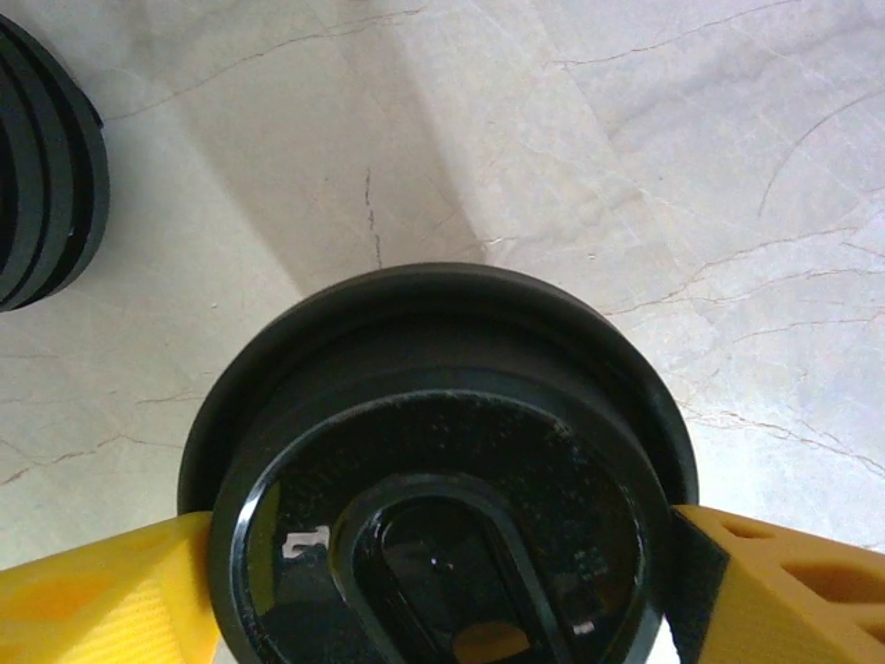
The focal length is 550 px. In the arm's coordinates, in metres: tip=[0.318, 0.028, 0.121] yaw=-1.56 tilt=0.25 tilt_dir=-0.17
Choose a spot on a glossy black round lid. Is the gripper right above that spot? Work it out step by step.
Glossy black round lid: at (443, 500)
Spot straight below the gripper: (444, 538)
Error right in the picture ≈ -0.001 m
Error up in the picture ≈ 0.013 m
Picture right, in the arm's axes = (cos(yaw), sin(yaw)) = (cos(-1.56), sin(-1.56)) = (0.011, -1.000)
Picture up, in the arm's axes = (-sin(yaw), cos(yaw)) = (1.000, 0.011)
Move = error right · picture right + error up · picture up = -0.001 · (0.011, -1.000) + 0.013 · (1.000, 0.011) = (0.013, 0.001) m
Goal = tip + move = (0.318, 0.028) + (0.013, 0.001) = (0.331, 0.029) m
Length of the move = √(0.013² + 0.001²) = 0.013 m
Lined up (within 0.02 m)? 0.013 < 0.02, so yes
